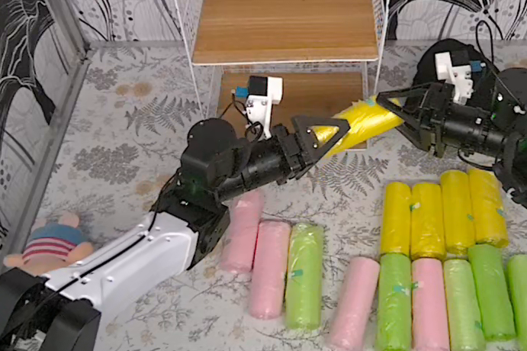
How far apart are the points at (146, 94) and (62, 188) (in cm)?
24.5
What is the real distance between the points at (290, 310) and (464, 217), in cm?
32.6
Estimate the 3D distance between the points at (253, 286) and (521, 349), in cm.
40.8
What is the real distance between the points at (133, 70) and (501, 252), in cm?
81.1
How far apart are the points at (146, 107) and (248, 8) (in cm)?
34.0
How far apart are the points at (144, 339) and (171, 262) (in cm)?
32.9
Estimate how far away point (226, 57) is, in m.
0.882
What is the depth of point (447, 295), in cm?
84.8
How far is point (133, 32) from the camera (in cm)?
125.1
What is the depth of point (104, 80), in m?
1.175
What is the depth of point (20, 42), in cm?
105.6
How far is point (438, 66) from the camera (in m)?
0.795
